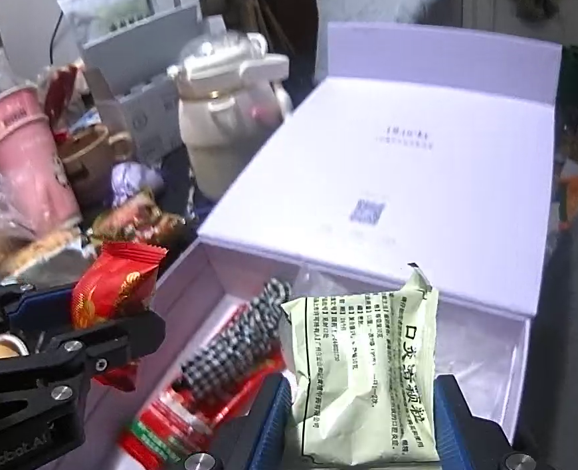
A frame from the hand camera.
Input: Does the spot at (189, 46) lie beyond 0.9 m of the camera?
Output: No
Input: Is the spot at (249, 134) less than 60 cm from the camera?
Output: Yes
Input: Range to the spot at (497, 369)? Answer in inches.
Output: 7.8 in
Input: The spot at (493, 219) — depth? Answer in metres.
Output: 0.223 m
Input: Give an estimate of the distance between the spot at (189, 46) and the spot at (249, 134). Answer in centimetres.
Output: 10.5 cm
